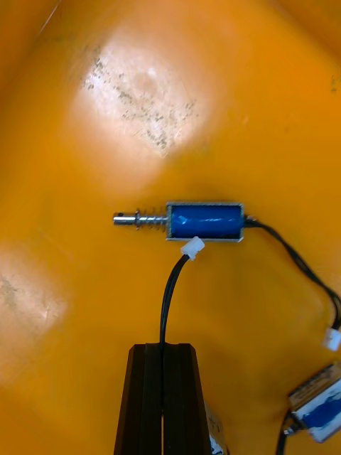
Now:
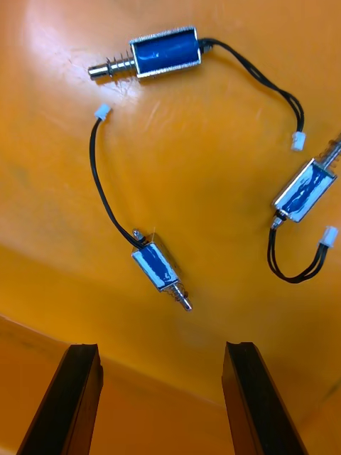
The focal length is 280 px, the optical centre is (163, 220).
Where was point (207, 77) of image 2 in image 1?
[244, 246]
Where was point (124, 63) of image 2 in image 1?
[155, 218]
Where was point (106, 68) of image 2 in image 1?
[134, 218]
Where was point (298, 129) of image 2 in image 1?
[334, 326]
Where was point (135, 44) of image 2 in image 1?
[173, 206]
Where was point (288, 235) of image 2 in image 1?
[300, 436]
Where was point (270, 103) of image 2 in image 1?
[307, 289]
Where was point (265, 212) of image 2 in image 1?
[279, 404]
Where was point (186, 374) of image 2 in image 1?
out of view
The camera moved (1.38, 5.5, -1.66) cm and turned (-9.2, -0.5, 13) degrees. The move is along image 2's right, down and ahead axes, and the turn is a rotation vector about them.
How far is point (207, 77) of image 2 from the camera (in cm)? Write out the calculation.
In image 1: (244, 246)
Lens distortion: small
Corrected for the turn = (244, 246) rotated by (9.2, 0.5, -13) degrees = (246, 182)
Parallax in y = 182 - 77 = 105 px
Pixels from centre = 182 - 220 = -38 px
Depth = (focal length * move down - pixels from centre * move ahead) / parallax = (280 * 5.5 - (-38) * (-1.66)) / 105 = (1540 - 63.08) / 105 = 1476.92 / 105 = 14.1 cm
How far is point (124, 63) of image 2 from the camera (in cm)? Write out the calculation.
In image 1: (155, 218)
Lens distortion: small
Corrected for the turn = (155, 218) rotated by (9.2, 0.5, -13) degrees = (152, 175)
Parallax in y = 175 - 63 = 112 px
Pixels from centre = 175 - 220 = -45 px
Depth = (focal length * move down - pixels from centre * move ahead) / parallax = (280 * 5.5 - (-45) * (-1.66)) / 112 = (1540 - 74.7) / 112 = 1465.3 / 112 = 13.1 cm
